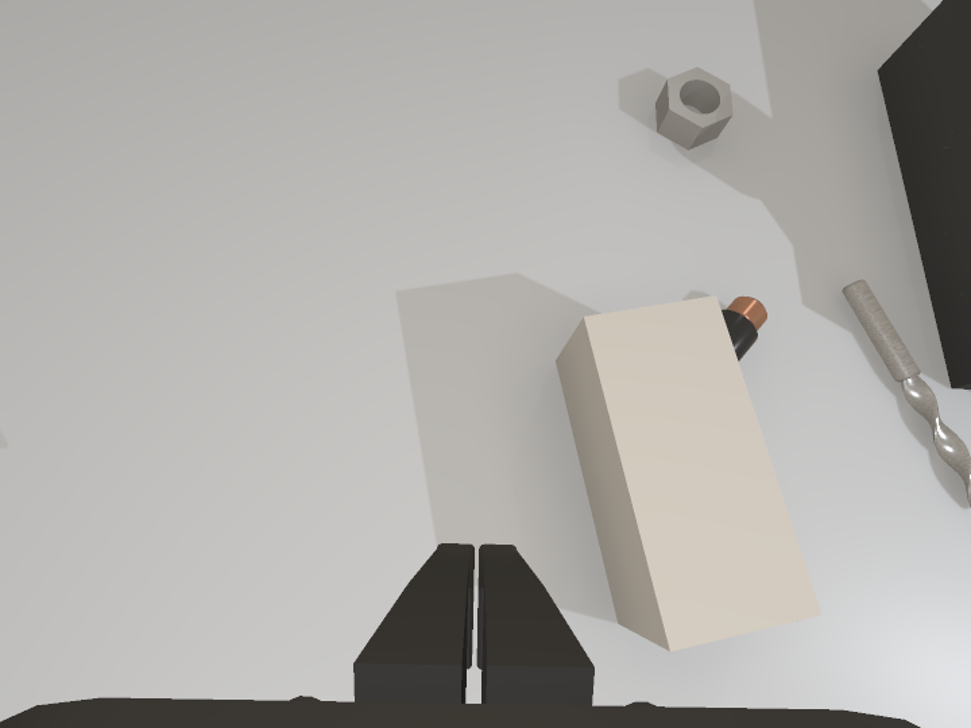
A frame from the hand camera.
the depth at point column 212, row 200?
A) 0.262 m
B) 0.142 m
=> A)
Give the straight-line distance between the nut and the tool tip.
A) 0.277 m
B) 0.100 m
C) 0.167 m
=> A)
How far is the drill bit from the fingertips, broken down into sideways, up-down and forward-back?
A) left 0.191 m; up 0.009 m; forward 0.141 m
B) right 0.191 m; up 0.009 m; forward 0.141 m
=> B)
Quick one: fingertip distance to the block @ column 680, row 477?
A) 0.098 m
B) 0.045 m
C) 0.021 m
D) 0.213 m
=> A)
